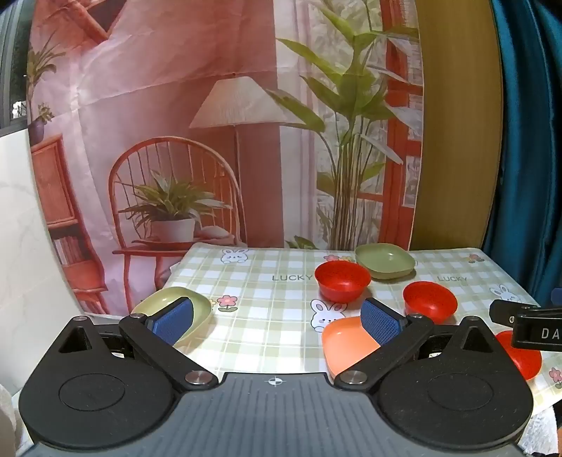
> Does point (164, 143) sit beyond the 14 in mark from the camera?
yep
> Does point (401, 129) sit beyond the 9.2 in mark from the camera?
yep
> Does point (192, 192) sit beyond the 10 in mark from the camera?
yep
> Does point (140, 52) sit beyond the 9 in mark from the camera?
yep
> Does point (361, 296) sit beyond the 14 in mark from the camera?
yep
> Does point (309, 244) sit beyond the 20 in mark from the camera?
yep
